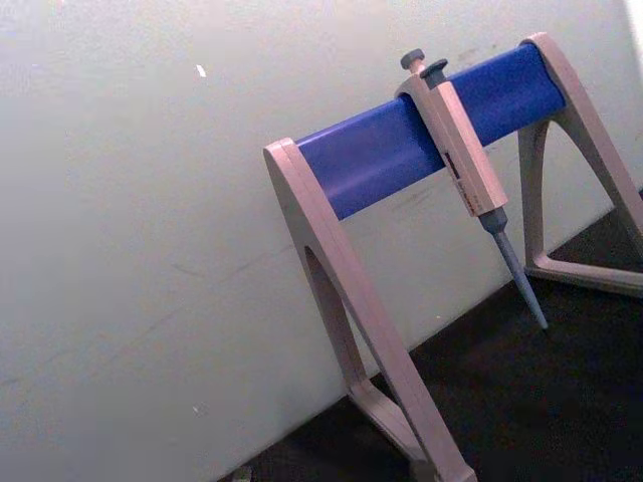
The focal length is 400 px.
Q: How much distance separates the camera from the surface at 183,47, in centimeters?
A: 33.5cm
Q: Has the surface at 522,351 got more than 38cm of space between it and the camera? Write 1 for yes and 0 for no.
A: 0
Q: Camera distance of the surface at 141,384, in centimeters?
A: 37.5cm
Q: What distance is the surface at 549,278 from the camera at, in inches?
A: 13.4in
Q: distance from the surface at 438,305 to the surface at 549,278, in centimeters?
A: 13.9cm
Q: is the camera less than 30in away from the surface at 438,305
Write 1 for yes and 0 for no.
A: 1
